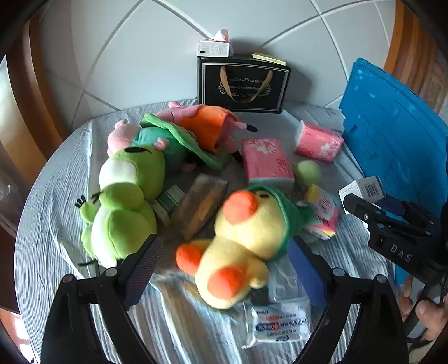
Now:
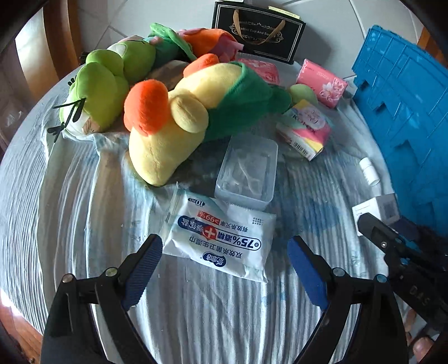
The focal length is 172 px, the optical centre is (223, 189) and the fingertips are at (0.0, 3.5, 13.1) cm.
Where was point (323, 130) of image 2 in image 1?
[333, 216]
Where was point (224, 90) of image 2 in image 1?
[277, 246]
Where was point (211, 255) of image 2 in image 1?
[280, 338]
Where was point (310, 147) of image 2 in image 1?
[325, 234]
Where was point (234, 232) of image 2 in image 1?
[288, 319]
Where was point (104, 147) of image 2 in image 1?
[157, 280]
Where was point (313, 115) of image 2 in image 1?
[325, 203]
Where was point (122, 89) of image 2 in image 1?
[152, 220]
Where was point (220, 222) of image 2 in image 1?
[279, 317]
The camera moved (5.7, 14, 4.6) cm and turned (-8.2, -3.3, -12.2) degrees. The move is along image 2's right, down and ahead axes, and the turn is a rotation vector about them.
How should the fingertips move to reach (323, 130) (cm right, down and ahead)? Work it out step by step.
Same point in image 1: (333, 216)
Lens distortion: too large to triangulate
Depth by eye ~ 21.0 cm
Right of the camera ~ 14.6 cm
Down from the camera ~ -8.6 cm
From the fingertips = (right, down, depth) - fingertips = (14.6, -8.6, 21.0) - (0.0, 3.5, 13.1) = (14.6, -12.1, 7.9) cm
If I closed now, would that point be between the fingertips? no
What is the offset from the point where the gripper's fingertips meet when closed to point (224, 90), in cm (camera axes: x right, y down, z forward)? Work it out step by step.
Same point in image 1: (277, 246)
Lens distortion: too large to triangulate
Depth by eye ~ 13.9 cm
Right of the camera ~ 0.2 cm
Down from the camera ~ -9.0 cm
From the fingertips = (right, down, depth) - fingertips = (0.2, -9.0, 13.9) - (0.0, 3.5, 13.1) = (0.2, -12.5, 0.8) cm
If I closed now, would that point be between the fingertips? no
